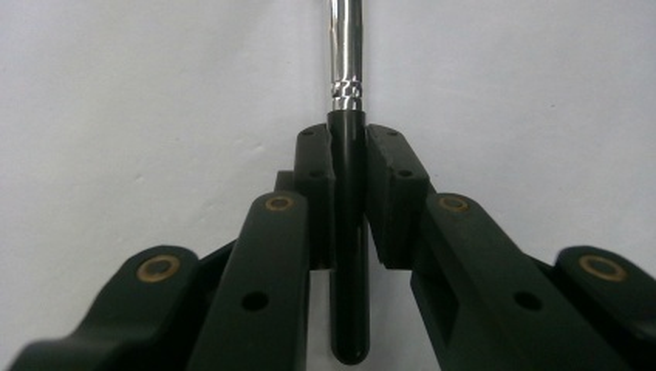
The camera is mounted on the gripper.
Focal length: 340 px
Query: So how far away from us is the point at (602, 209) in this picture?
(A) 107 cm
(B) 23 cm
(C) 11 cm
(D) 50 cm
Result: C
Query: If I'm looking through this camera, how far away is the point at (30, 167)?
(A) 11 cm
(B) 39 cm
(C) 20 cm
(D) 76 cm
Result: A
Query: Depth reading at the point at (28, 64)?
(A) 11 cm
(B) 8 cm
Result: A
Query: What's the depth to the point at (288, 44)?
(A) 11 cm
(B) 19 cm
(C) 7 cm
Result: A
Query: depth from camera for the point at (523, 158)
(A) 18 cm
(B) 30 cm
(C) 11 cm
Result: C
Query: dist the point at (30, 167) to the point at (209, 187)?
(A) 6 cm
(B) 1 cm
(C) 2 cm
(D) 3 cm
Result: A
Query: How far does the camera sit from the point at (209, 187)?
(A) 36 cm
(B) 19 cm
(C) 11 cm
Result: C
